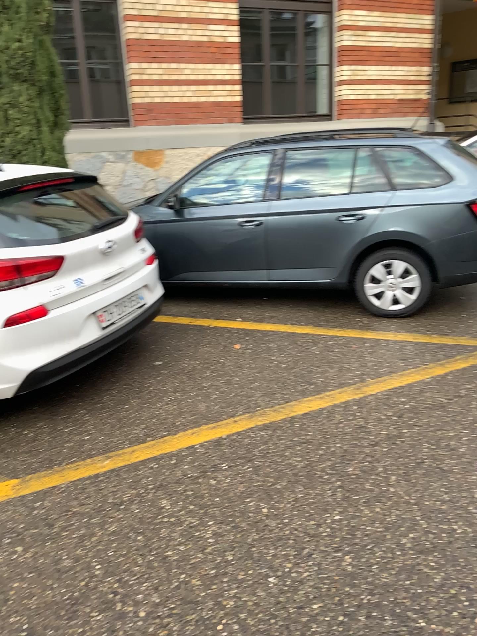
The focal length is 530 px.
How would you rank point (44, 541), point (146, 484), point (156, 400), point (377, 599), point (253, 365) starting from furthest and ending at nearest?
point (253, 365), point (156, 400), point (146, 484), point (44, 541), point (377, 599)

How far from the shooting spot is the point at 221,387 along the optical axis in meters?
3.40

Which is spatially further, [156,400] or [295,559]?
[156,400]

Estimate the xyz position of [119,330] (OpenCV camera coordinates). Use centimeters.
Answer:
(-76, 12, 340)

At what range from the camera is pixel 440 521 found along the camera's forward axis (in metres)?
2.15

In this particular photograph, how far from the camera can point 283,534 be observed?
214cm

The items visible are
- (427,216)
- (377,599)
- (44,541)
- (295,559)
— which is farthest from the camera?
(427,216)

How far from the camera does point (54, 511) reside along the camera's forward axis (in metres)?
2.35

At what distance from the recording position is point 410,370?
346 centimetres

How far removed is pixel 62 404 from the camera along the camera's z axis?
10.8 ft

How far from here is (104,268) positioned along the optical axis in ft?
10.7

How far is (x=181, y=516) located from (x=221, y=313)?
2.57m

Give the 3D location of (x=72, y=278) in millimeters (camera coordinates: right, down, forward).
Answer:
(-962, -190, 3072)

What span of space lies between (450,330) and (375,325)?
55cm

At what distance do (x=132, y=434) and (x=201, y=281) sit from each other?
2.19 m

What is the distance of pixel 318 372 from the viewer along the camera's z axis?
3.52 m

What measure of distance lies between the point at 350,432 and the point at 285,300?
2171 mm

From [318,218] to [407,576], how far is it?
3.02 meters

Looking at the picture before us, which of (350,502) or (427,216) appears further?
(427,216)

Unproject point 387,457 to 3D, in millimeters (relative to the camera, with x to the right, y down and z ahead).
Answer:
(733, 714, 2580)

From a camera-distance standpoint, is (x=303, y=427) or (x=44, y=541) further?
(x=303, y=427)

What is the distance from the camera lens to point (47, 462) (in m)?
2.72

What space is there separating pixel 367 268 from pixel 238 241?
1112mm
